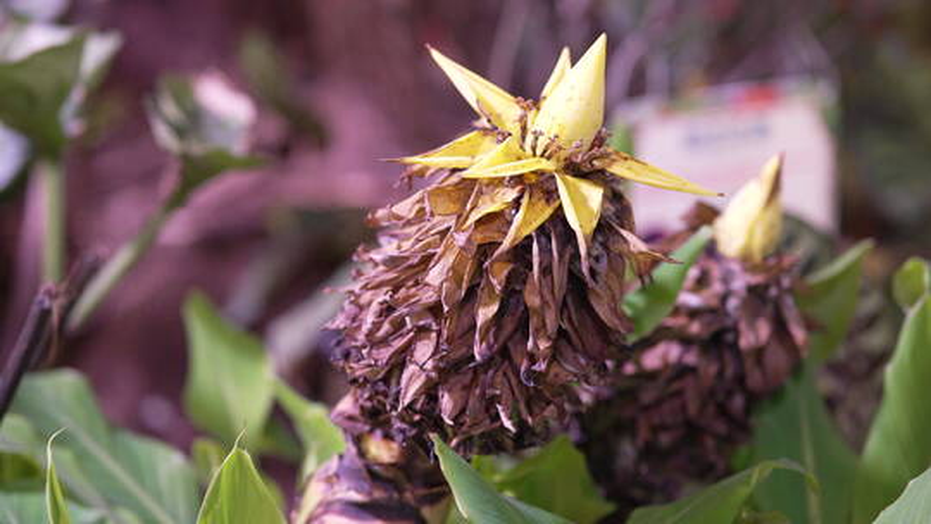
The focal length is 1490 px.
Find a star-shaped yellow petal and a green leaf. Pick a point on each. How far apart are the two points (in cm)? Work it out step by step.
Star-shaped yellow petal: pixel (652, 174), depth ≈ 62.9 cm
Green leaf: pixel (224, 376), depth ≈ 93.1 cm
Difference in the image plane ≈ 25.4 cm
Depth difference = 93.1 - 62.9 = 30.2 cm
Distance = √(difference in the image plane² + depth difference²) = √(25.4² + 30.2²) = 39.5 cm
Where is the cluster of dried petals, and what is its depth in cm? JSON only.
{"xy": [500, 271], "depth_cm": 61.5}
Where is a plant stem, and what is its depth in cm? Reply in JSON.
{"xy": [118, 268], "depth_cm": 98.8}
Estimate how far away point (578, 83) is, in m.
0.62
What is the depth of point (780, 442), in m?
0.80
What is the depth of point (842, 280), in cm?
79.2
